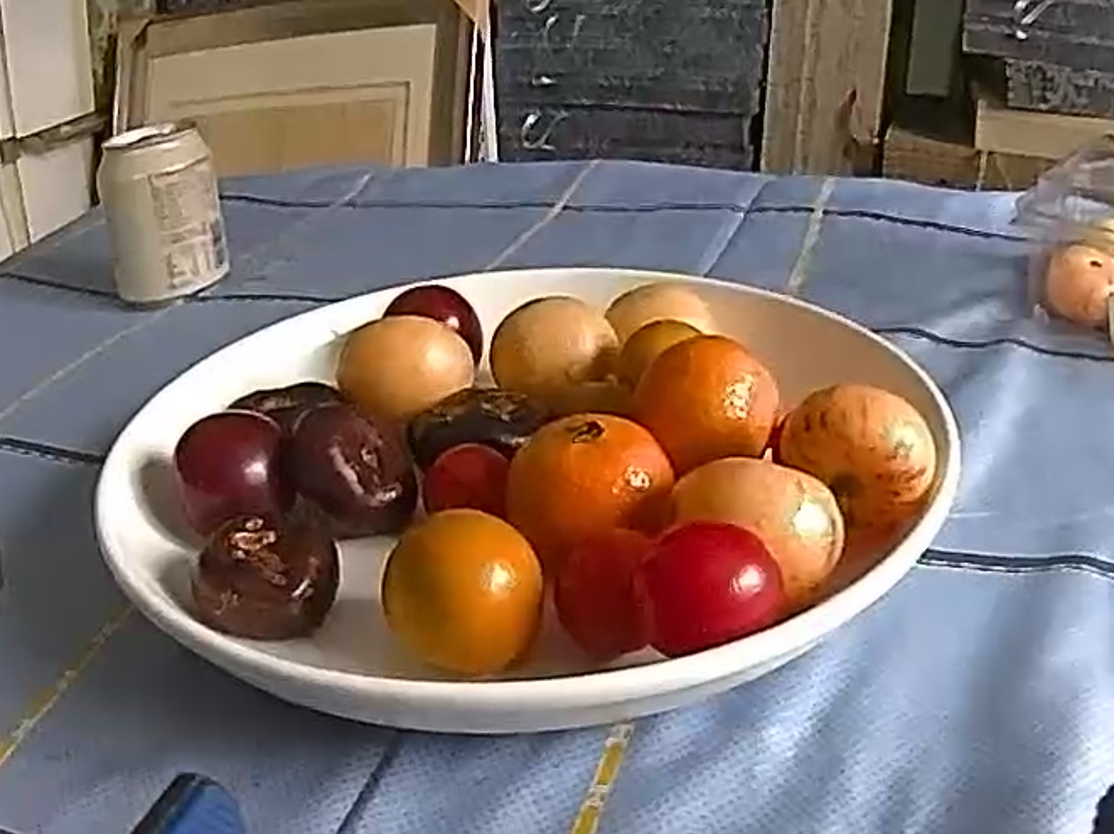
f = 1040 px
The vector from the smaller tomato at pixel [703, 583] to the plate at pixel [535, 698] has a length of 5 centimetres.
Side to side, the width of the smaller tomato at pixel [703, 583] is about 3 centimetres.
Of the plate at pixel [535, 698] and the orange tomato at pixel [713, 401], the one farther from the camera is the orange tomato.
Judging by eye, the smaller tomato at pixel [703, 583] is 22 centimetres from the camera.
